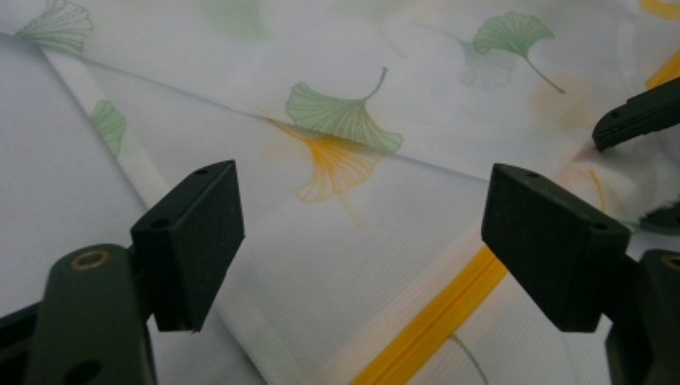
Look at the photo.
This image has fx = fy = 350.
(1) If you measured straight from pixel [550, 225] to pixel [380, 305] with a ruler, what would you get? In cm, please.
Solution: 6.7
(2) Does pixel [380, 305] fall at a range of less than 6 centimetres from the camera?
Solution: No.
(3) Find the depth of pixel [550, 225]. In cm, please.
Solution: 7.5
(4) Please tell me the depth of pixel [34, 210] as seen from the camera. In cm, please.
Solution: 12.5
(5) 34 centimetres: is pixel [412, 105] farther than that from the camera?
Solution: No.
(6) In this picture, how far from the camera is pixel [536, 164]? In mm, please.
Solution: 164
